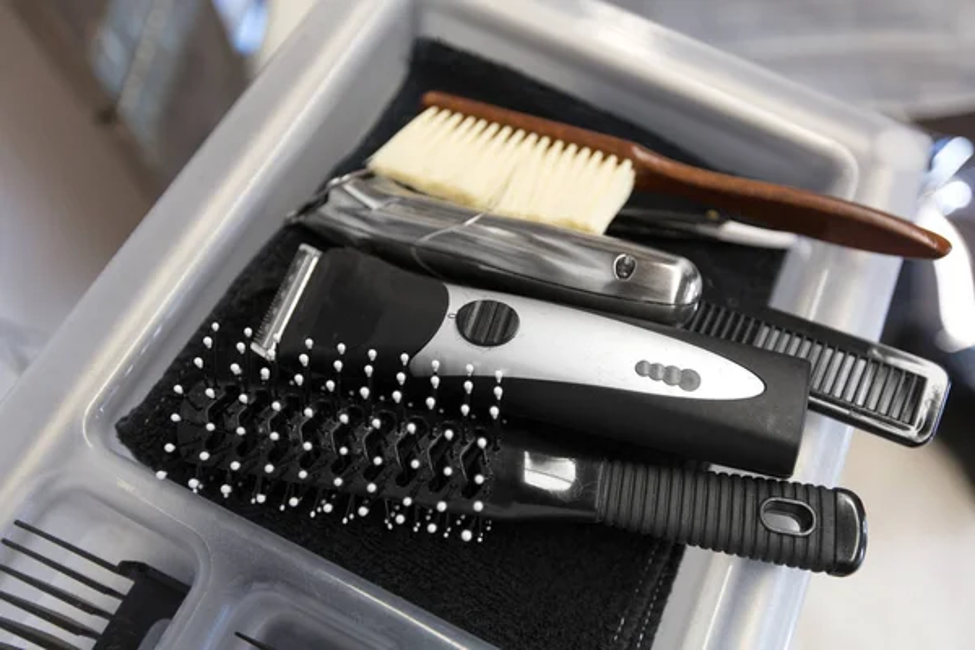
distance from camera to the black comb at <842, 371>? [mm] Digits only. 441
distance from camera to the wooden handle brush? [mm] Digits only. 470
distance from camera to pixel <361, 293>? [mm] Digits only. 424
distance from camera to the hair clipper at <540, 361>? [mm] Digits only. 409
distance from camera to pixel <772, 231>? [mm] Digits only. 485
